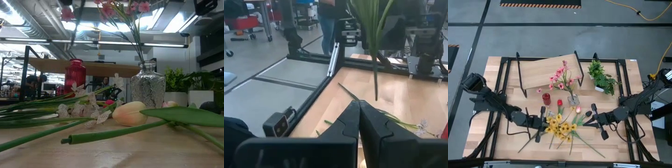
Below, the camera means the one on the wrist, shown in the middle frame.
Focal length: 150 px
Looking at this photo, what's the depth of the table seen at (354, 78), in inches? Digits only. 23.5
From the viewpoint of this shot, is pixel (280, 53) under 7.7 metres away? yes
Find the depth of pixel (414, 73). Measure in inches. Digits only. 22.9
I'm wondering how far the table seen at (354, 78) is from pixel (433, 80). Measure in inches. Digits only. 12.3
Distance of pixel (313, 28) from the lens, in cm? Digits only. 467.6
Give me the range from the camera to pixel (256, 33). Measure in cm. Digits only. 413.0
